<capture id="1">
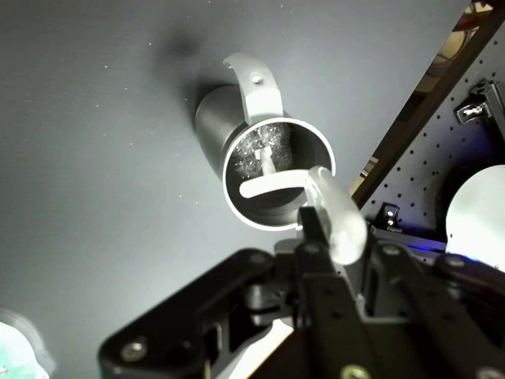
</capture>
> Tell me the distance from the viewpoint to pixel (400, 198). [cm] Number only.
57.3
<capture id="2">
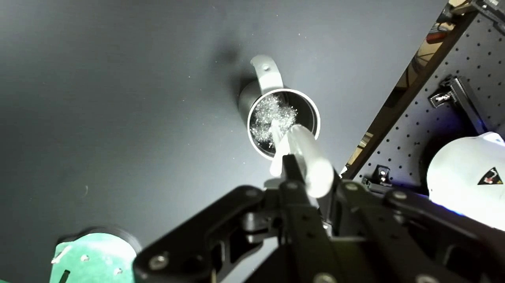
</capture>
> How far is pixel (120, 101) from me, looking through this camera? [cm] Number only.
53.1
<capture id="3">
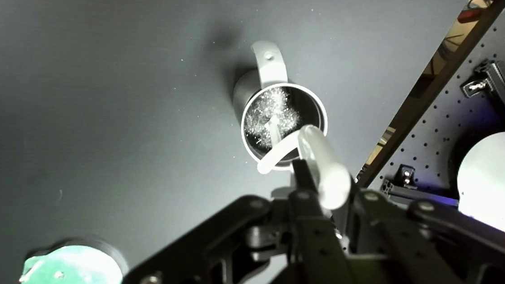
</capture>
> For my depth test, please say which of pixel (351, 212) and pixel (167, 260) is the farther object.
pixel (351, 212)
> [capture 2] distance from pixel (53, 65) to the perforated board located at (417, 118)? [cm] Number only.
68.7
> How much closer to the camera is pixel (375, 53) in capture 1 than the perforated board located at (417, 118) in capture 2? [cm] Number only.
8.1
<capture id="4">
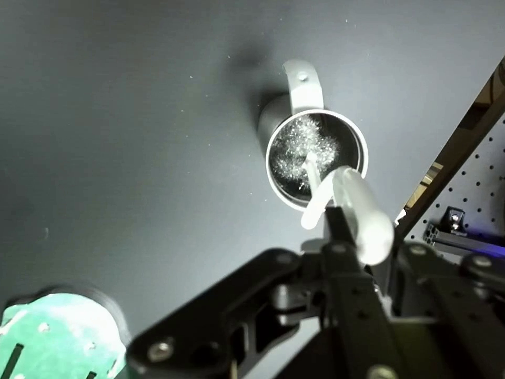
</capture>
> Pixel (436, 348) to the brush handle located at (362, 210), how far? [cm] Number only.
7.1
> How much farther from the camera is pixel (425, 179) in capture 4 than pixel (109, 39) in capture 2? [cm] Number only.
10.5
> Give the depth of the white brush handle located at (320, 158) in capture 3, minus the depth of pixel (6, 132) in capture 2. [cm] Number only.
-37.4
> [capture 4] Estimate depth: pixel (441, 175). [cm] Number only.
56.0
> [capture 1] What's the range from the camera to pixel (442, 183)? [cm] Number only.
57.8
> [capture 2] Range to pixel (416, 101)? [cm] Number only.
56.7
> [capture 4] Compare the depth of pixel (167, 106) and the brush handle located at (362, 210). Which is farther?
pixel (167, 106)
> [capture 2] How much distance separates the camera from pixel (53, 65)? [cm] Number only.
50.8
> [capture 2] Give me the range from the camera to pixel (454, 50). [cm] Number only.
54.7
